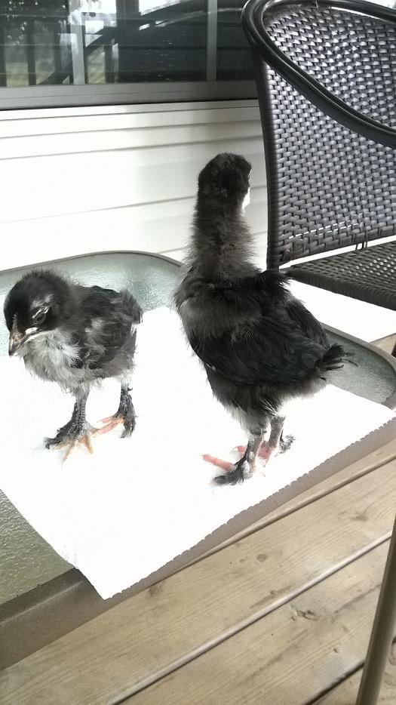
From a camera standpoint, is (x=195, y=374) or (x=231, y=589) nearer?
(x=195, y=374)

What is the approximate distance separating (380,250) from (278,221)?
0.93 ft

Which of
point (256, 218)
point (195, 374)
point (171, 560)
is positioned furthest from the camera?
point (256, 218)

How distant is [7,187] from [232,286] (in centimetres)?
104

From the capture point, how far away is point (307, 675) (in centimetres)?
117

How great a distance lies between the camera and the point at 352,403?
2.98 ft

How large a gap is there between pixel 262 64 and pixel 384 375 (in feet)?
2.53

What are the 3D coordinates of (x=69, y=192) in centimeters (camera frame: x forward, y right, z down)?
(164, -36, -44)

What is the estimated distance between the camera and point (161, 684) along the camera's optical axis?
1.15 metres

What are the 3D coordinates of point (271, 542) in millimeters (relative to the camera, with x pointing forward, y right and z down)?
(1478, 184, 473)

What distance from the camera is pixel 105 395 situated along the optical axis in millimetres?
972

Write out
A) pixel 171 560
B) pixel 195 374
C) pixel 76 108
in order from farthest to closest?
pixel 76 108 → pixel 195 374 → pixel 171 560

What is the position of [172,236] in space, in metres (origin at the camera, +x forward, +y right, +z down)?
(1.87, -0.08, -0.37)

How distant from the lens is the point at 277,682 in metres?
1.16

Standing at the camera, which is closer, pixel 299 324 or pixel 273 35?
pixel 299 324

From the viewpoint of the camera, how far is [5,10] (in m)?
1.46

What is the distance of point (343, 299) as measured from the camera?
2477mm

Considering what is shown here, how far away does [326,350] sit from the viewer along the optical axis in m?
0.70

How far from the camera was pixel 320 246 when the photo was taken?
57.4 inches

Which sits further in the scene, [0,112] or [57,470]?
[0,112]

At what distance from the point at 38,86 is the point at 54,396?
37.5 inches

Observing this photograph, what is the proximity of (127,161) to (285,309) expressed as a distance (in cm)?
115

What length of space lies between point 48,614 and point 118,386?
0.50 m
